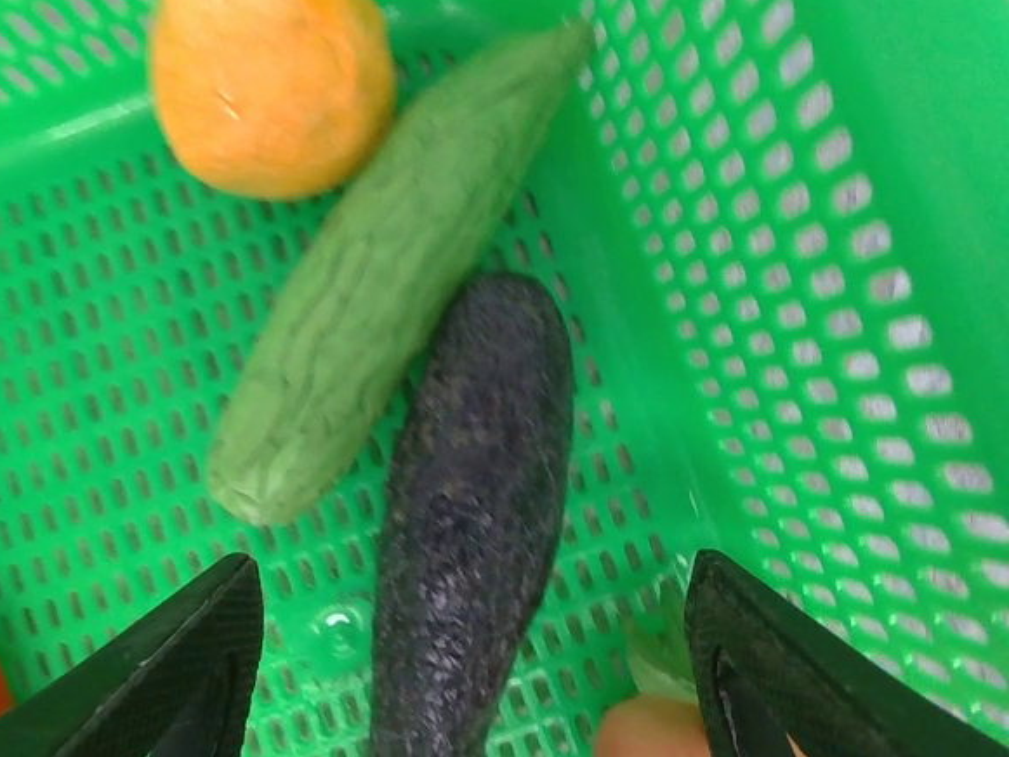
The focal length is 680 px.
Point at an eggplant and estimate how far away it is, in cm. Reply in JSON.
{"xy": [480, 481], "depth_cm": 13.6}
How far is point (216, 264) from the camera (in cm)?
18.1
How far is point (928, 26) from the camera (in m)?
0.08
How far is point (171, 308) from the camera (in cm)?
18.0
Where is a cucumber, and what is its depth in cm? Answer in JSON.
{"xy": [375, 306], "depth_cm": 14.5}
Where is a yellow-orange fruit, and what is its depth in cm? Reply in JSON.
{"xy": [266, 56], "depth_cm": 13.2}
